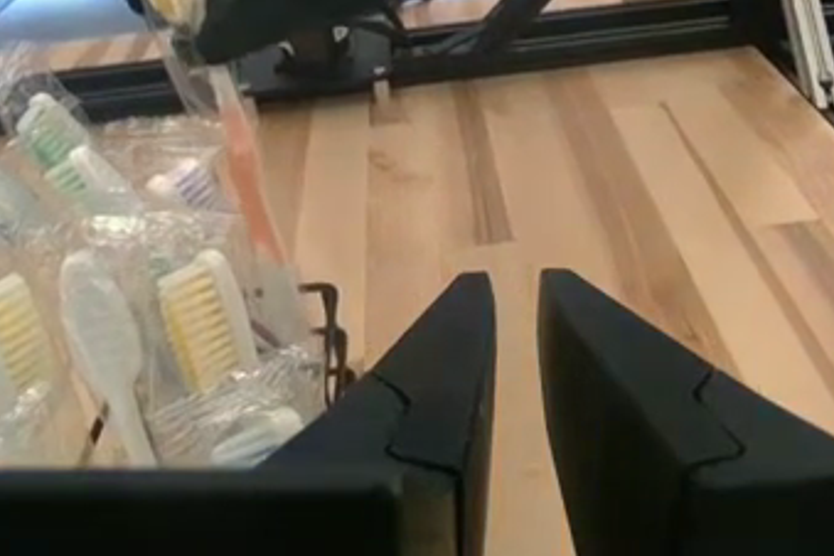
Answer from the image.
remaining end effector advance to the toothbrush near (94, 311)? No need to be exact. 2 in ahead.
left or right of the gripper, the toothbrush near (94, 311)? That's left.
